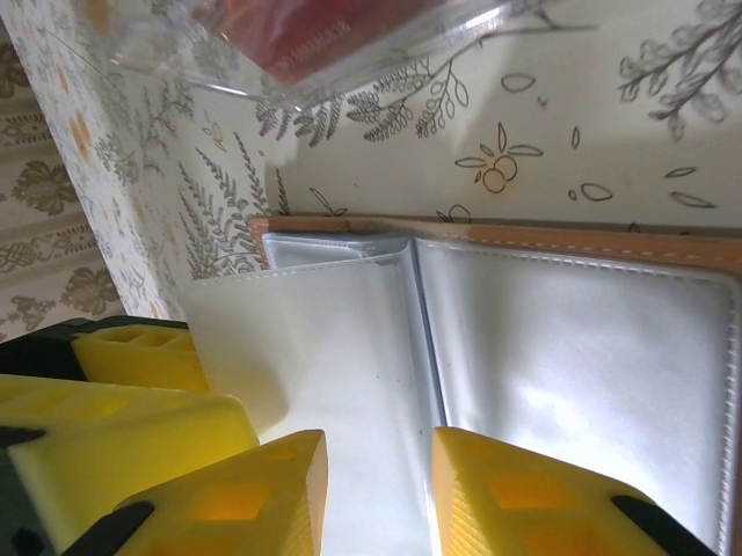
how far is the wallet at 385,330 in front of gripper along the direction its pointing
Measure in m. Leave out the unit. 0.025
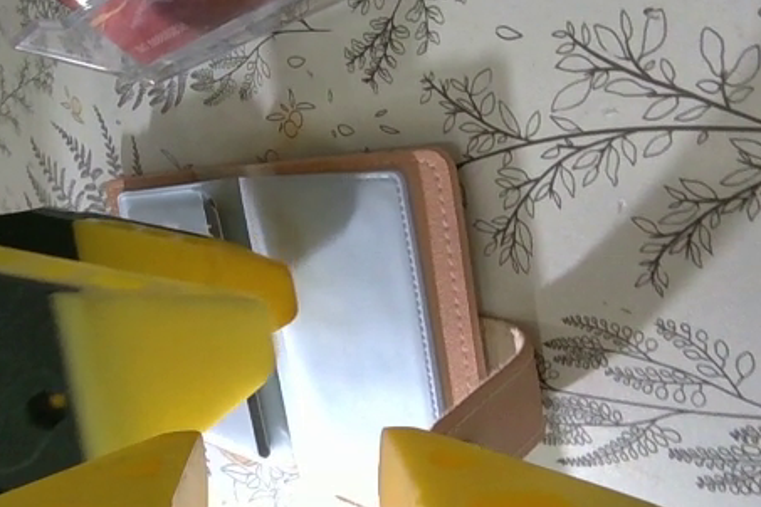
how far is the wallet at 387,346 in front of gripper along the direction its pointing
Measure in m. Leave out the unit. 0.065
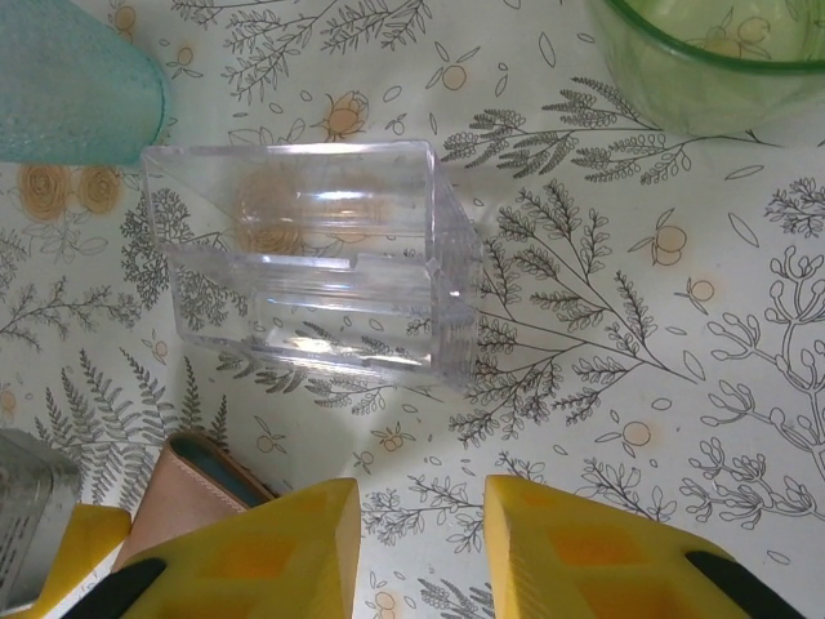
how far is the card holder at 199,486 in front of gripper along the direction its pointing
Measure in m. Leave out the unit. 0.102
